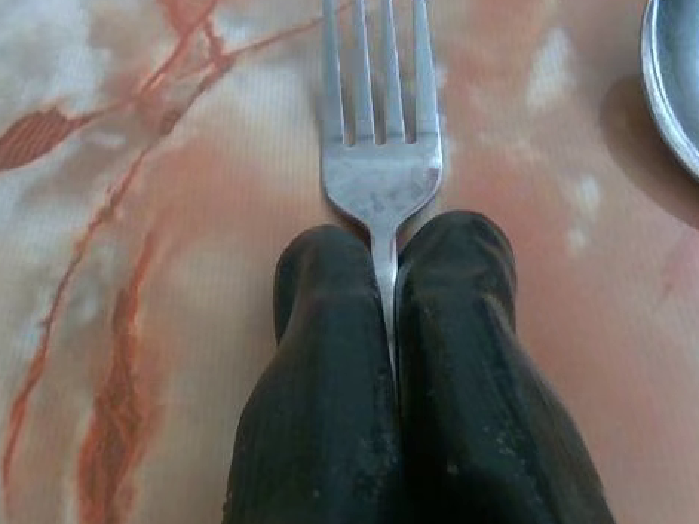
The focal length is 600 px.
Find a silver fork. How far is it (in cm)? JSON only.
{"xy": [377, 183], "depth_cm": 11.7}
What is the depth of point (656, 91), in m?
0.11
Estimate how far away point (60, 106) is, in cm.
13.9
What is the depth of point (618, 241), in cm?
10.7
